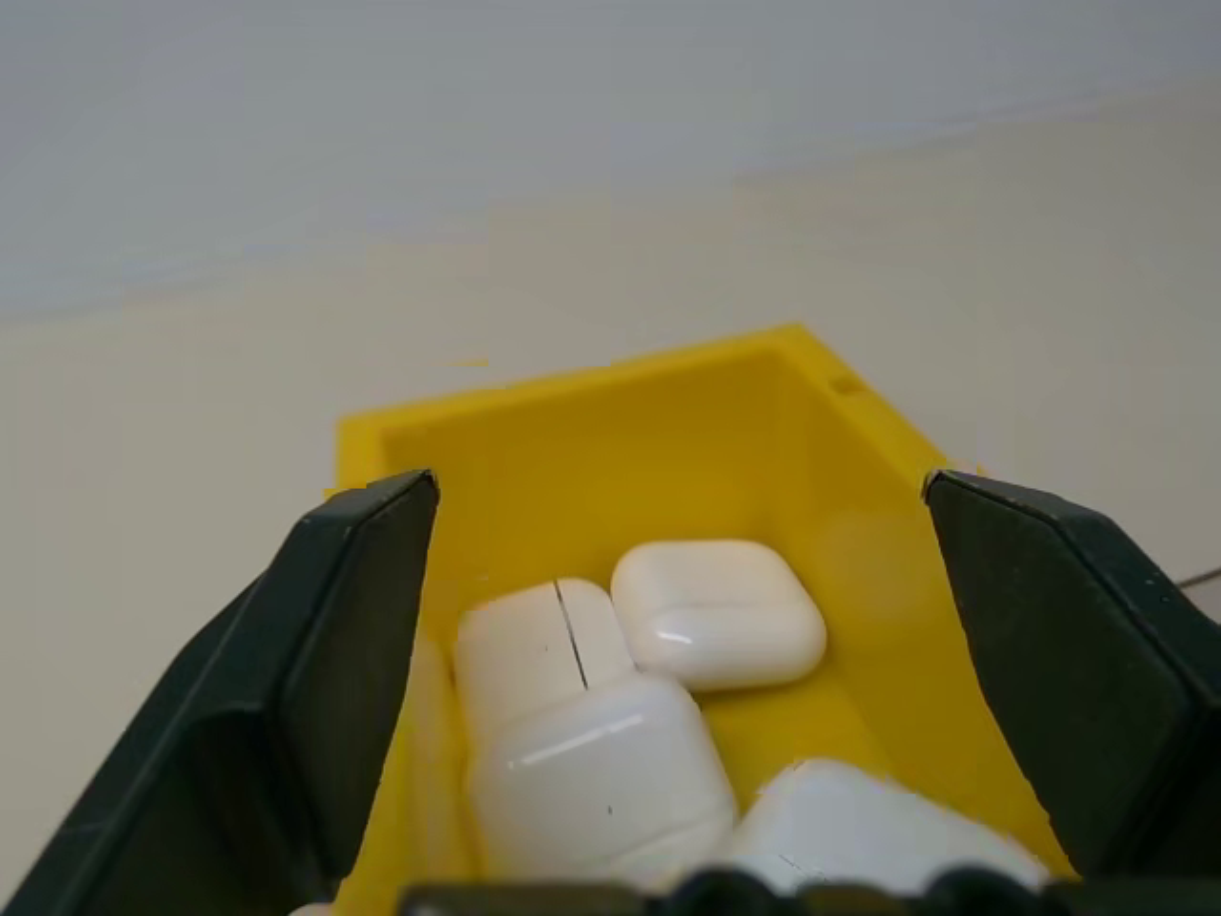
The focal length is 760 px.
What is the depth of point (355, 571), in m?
0.071
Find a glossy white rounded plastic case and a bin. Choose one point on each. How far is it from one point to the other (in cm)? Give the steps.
Glossy white rounded plastic case: pixel (718, 615), depth ≈ 19.7 cm
Bin: pixel (243, 791), depth ≈ 6.0 cm
Gap across the image ≈ 6.0 cm
Depth gap = 19.7 − 6.0 = 13.7 cm
Straight-line distance = √(gap across the image² + depth gap²) = √(6.0² + 13.7²) = 15.0 cm
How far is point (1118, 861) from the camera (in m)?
0.066
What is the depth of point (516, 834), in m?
0.157
